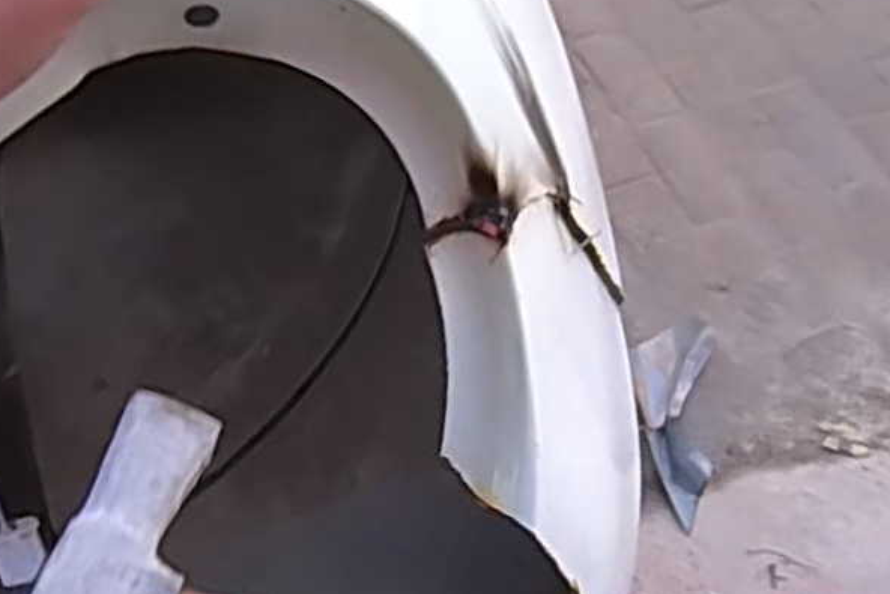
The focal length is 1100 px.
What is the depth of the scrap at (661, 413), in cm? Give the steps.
Edge pixels: (686, 318), (686, 532)
True size ≈ 24.1 cm
Apparent size = 532 - 318 = 214 px
Distance = focal length · true size / apparent size = 1100 · 24.1 / 214 = 123.9 cm
